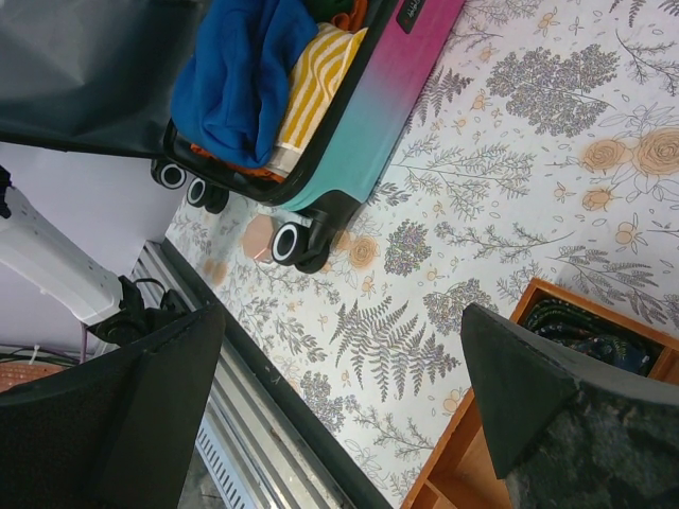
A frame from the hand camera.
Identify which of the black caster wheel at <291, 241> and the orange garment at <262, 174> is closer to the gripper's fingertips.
black caster wheel
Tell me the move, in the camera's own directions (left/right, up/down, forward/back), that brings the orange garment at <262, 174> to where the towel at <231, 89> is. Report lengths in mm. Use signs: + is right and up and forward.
[-18, 76, -86]
